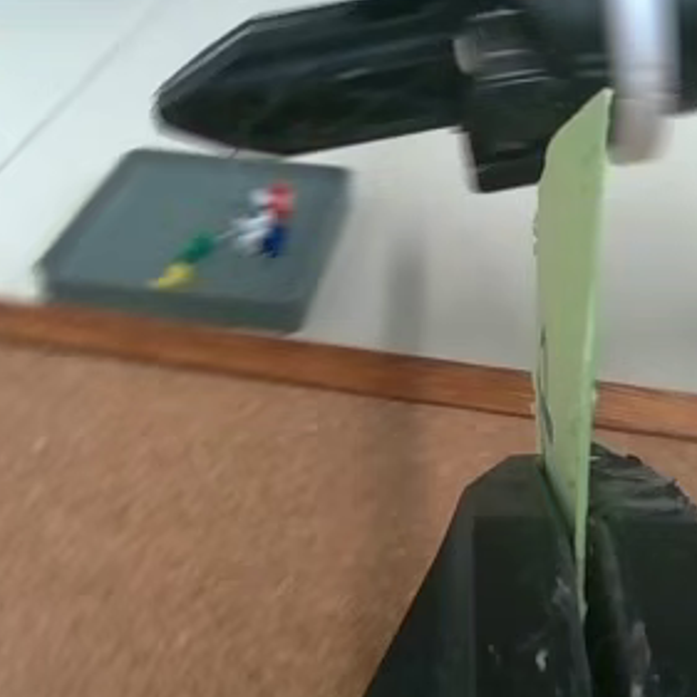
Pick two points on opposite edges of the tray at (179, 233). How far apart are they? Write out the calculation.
Real size ≈ 9.3 cm
Edges: (72, 219), (330, 253)
Size in pixels = √((330 - 72)² + (253 - 219)²) = 260 px
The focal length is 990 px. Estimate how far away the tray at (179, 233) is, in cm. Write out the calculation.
Depth = focal length · real size / size in pixels = 990 · 9.3 / 260 = 35.4 cm
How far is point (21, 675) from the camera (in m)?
0.20
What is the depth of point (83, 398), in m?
0.27
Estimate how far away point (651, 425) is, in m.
0.28
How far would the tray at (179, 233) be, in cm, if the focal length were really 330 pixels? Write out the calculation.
Depth = focal length · real size / size in pixels = 330 · 9.3 / 260 = 11.8 cm
